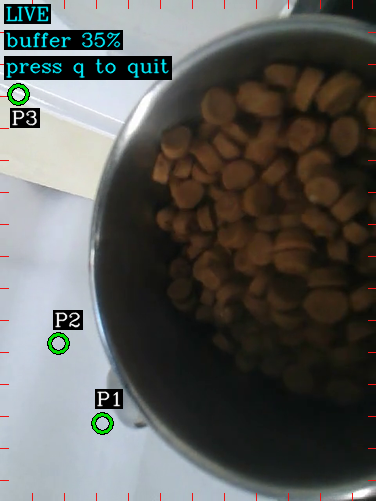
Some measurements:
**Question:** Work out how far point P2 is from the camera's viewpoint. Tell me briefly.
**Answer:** Close to 41.5 cm.

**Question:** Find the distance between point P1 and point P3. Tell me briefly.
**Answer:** Roughly 33.8 cm in a straight line.

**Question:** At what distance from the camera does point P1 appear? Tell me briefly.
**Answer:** 39.6 cm from the camera.

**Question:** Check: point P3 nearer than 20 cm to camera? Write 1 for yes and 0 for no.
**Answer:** 0

